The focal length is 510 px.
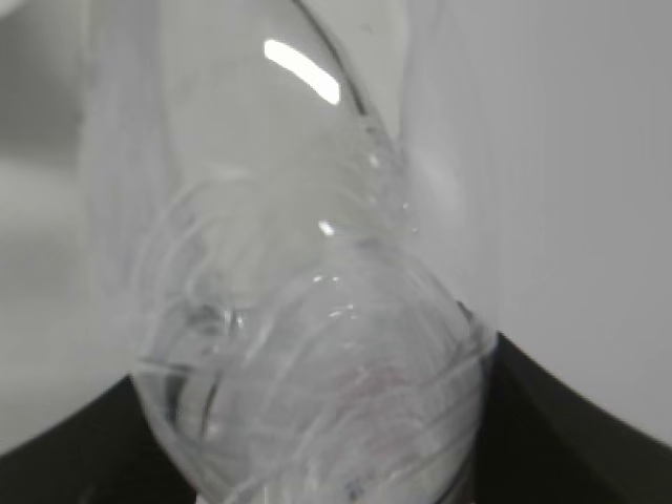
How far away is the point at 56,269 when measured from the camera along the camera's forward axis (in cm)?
20.3

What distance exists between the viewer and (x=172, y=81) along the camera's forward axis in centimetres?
23.2

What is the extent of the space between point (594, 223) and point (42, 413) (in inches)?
11.11

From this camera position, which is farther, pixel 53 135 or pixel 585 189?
pixel 585 189

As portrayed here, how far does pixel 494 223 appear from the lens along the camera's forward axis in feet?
1.046

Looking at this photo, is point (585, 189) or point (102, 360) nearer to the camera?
point (102, 360)

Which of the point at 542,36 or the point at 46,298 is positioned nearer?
the point at 46,298

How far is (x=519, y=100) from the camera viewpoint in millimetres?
321

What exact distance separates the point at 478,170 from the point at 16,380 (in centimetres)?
26.3

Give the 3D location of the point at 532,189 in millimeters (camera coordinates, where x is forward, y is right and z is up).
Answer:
(311, 117, 26)

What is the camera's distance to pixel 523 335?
0.305m

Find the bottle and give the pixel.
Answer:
(305, 314)

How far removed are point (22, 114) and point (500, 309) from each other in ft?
0.862

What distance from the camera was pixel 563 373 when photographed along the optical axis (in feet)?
0.950

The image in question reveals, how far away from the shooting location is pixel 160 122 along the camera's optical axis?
228 mm

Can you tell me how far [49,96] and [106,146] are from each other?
0.027 meters

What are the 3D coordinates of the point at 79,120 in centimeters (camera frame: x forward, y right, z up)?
(21.0, -10.5, 4.6)

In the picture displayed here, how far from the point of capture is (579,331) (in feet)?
0.945
